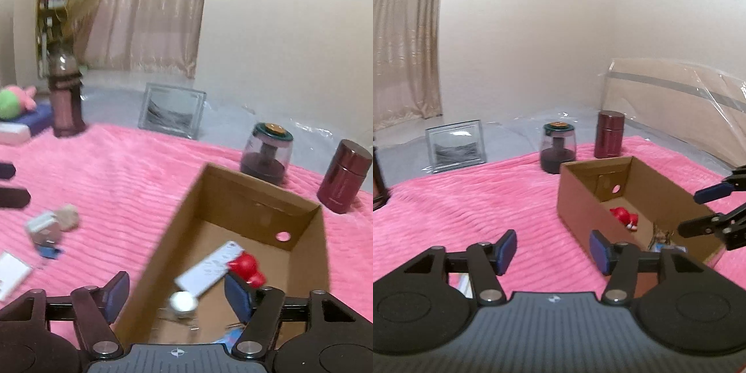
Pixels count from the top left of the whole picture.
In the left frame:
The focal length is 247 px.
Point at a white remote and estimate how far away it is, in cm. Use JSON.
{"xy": [207, 270], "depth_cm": 38.8}
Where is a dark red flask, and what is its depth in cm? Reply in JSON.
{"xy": [343, 177], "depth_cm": 54.0}
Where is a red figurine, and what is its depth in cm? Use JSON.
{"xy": [247, 268], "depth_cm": 37.1}
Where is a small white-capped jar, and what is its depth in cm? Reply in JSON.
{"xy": [183, 303], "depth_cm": 32.1}
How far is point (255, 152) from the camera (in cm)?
58.7
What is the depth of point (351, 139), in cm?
111.3
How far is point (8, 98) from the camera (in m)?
0.69
